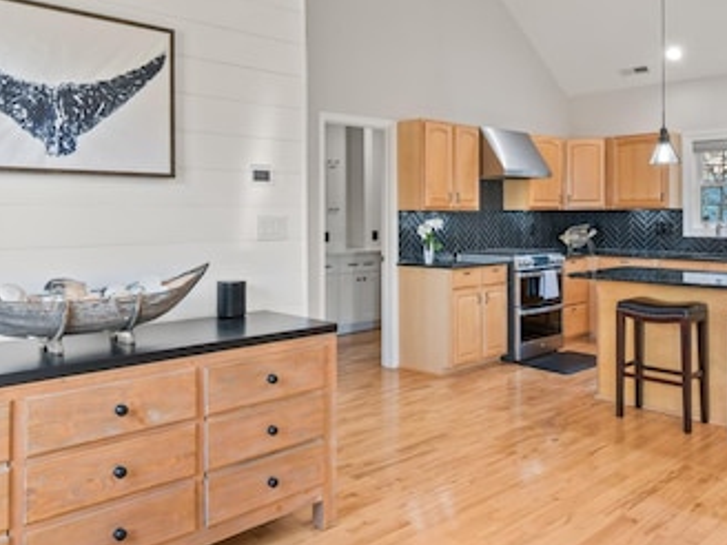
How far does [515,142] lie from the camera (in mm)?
6405

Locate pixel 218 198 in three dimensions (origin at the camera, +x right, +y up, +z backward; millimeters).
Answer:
(-680, 363, -3146)

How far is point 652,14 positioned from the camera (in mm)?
6020

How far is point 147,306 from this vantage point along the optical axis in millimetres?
2446

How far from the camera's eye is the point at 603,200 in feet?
23.6

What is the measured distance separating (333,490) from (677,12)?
5.52m

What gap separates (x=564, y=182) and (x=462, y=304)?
7.86ft

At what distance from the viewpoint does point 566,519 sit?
2.95 m

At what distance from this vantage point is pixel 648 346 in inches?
177

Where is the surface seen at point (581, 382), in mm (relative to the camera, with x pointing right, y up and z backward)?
(1788, -881, -5239)

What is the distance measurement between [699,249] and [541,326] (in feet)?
6.96

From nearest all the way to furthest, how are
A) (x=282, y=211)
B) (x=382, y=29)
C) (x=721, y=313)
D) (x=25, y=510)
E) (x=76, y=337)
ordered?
1. (x=25, y=510)
2. (x=76, y=337)
3. (x=282, y=211)
4. (x=721, y=313)
5. (x=382, y=29)

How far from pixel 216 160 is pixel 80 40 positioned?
751 millimetres

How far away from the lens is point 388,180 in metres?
5.86

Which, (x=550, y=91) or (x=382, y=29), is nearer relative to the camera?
(x=382, y=29)

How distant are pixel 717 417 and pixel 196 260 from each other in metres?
3.42

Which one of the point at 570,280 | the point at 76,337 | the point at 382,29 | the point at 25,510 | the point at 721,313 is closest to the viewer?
the point at 25,510

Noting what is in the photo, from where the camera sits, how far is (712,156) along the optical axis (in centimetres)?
662

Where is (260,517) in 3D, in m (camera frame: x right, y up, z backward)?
(-0.40, -0.96, -2.71)

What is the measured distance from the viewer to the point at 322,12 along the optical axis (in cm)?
521

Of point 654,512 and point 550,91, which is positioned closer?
point 654,512

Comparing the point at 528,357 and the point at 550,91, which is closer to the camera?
the point at 528,357

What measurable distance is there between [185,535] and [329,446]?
0.66 metres
